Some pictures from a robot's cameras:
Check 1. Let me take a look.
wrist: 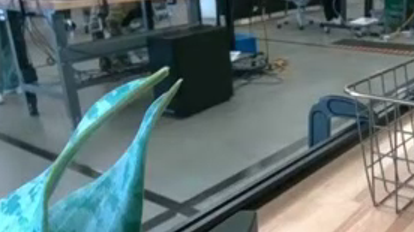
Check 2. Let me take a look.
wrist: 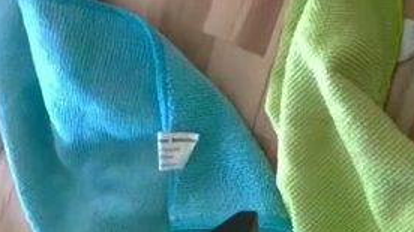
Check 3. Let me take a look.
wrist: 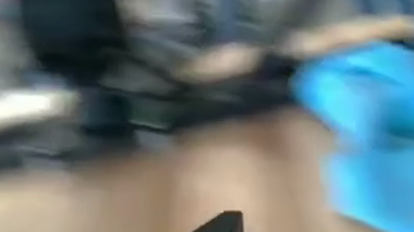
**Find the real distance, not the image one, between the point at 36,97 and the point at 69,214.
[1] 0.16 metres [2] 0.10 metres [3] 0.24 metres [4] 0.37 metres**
3

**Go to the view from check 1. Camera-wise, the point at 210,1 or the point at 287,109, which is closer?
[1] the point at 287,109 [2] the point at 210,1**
1

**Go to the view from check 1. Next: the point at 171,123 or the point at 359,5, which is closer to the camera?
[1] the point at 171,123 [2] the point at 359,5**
1

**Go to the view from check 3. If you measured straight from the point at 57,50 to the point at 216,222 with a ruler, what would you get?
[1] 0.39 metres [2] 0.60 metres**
1

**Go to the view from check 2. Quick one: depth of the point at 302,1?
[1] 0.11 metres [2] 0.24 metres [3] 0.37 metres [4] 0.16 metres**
2

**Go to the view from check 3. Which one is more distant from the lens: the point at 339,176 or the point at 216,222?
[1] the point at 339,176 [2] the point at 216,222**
1

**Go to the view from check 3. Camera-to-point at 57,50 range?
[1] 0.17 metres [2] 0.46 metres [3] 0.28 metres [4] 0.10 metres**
2

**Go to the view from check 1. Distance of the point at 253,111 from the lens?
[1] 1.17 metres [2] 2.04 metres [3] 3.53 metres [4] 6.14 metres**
3

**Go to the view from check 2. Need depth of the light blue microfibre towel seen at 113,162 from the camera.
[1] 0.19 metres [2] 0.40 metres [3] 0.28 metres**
3

